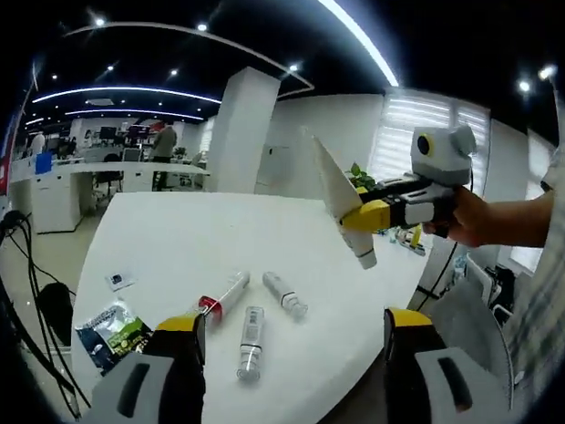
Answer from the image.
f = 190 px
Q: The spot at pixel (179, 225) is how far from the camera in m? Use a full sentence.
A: The spot at pixel (179, 225) is at a depth of 0.57 m.
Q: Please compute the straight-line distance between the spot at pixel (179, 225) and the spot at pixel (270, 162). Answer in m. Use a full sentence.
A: As the crow flies, the spot at pixel (179, 225) to the spot at pixel (270, 162) is 3.37 m.
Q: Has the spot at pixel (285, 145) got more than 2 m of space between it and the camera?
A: Yes.
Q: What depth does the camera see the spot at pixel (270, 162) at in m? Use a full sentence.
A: Relative to the camera, the spot at pixel (270, 162) sits at a depth of 3.78 m.
